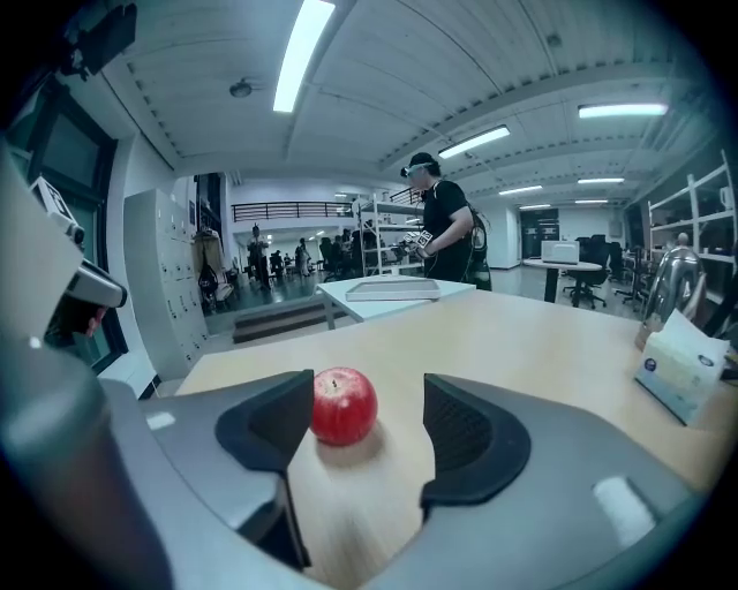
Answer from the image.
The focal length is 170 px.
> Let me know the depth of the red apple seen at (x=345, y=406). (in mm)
I'd say 144 mm.
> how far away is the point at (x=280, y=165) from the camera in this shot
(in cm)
I'd say 246.0 cm.
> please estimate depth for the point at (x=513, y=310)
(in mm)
428 mm or so.
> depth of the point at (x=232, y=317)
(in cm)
Maybe 228.2 cm.
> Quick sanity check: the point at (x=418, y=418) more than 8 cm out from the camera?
Yes.
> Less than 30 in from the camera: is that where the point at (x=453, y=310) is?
Yes.
